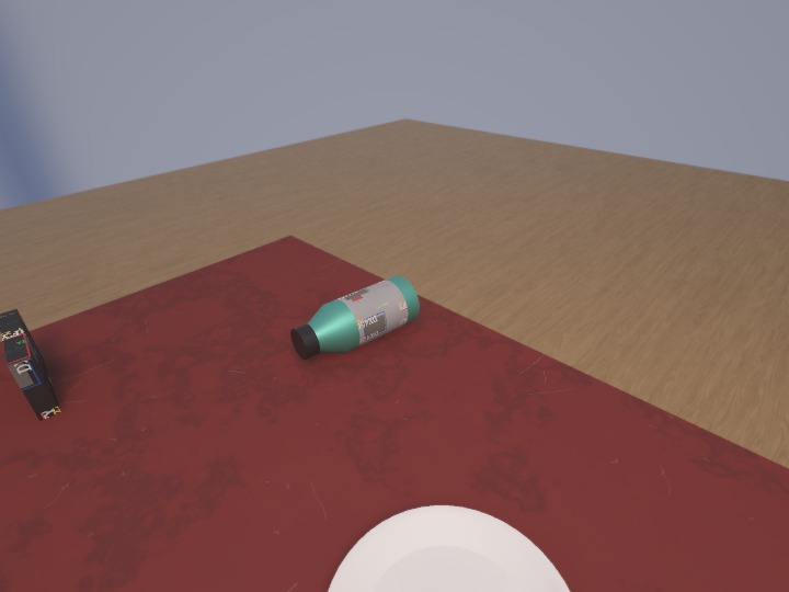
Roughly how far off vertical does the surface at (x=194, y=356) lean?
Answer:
around 90°
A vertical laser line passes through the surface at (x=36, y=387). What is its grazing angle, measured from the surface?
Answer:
around 0°
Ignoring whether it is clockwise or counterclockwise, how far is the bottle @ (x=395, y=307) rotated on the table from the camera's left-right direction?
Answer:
around 38°
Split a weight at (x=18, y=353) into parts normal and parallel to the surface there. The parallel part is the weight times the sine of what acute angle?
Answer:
around 0°
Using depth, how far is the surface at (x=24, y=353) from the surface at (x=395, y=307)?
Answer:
around 0.299 m
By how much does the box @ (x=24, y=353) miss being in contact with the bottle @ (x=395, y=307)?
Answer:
around 0.192 m
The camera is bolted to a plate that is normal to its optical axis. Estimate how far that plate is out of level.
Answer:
around 59°
